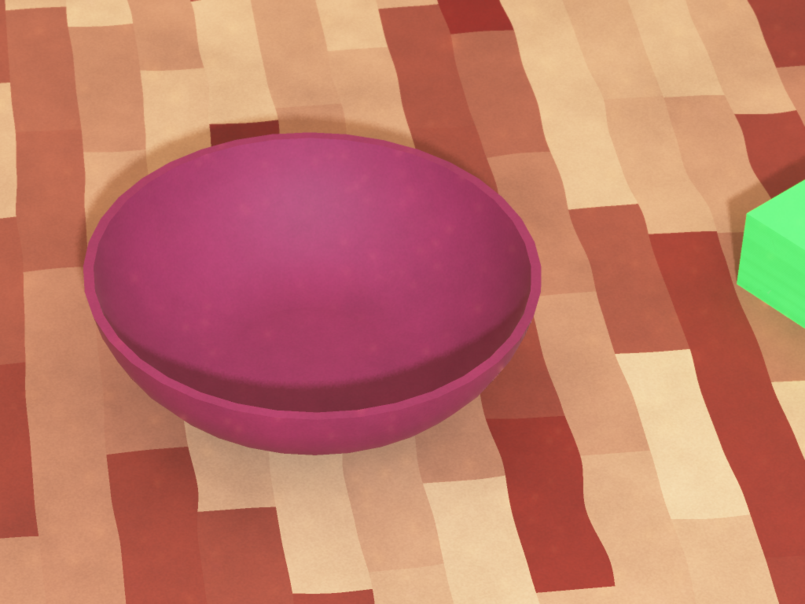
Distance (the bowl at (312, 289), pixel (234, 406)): 105 mm
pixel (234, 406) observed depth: 749 mm
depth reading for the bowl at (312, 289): 848 mm
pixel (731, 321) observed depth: 849 mm
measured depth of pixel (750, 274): 857 mm
